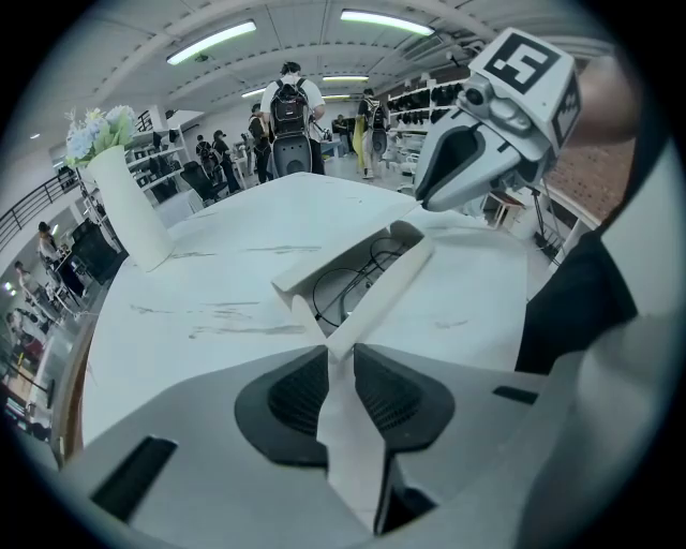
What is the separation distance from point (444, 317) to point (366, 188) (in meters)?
0.338

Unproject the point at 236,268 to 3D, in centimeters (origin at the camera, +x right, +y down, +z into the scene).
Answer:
(-14.0, 0.0, 19.9)

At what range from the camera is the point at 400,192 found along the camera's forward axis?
2.396 metres

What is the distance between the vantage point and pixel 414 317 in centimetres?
12.4

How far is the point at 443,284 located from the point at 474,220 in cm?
18.7

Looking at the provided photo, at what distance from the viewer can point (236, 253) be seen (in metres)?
0.223

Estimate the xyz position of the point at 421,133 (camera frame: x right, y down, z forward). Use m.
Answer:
(1.754, -2.866, 2.588)

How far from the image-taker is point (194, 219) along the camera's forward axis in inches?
14.43

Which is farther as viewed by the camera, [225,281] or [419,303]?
[225,281]

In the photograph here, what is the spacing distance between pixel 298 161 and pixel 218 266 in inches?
52.65

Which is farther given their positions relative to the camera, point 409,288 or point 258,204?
point 258,204

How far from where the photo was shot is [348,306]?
0.124 meters

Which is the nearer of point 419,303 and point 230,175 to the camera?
point 419,303

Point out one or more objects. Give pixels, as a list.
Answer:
- glasses case (369, 282)

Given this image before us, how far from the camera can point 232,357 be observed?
0.374 ft

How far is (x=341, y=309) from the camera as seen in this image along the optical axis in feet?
0.406

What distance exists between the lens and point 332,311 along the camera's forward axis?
0.405 ft

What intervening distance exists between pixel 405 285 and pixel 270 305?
0.129 meters
